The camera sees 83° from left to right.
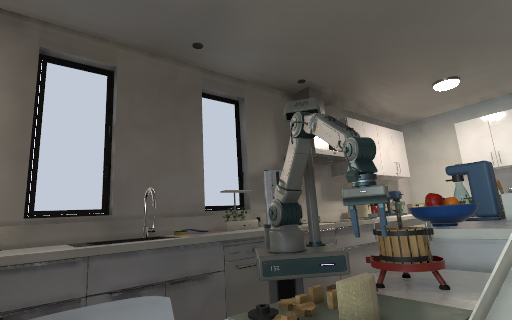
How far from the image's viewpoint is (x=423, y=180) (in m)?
4.893

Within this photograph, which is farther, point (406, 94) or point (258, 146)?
point (406, 94)

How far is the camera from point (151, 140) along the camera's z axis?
7.896ft

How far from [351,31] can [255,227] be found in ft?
6.199

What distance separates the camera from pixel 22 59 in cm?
196.7

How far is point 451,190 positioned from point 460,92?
5.151 ft

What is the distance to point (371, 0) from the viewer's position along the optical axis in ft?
6.878

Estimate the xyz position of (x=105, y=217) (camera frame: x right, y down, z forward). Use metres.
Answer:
(-1.091, 0.417, 2.088)

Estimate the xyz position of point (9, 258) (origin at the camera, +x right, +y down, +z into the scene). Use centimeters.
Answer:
(-107.3, 42.9, 125.4)

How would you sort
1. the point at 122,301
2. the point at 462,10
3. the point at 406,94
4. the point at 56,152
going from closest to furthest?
the point at 122,301 < the point at 56,152 < the point at 462,10 < the point at 406,94

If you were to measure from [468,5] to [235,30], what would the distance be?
1.810 meters

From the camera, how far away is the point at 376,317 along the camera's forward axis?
633mm

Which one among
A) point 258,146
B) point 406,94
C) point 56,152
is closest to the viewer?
point 56,152

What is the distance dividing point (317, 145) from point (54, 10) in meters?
2.639

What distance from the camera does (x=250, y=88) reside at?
3210 mm

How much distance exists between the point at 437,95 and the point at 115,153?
4081 millimetres

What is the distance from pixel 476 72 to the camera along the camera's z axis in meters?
3.353

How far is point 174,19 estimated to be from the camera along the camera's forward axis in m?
2.162

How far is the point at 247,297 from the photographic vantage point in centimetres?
198.7

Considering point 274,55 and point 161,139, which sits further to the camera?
point 274,55

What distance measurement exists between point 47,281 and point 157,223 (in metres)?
0.966

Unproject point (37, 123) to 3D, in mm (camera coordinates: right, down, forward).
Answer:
(-1541, -257, 2031)

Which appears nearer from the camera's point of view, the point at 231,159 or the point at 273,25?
the point at 273,25
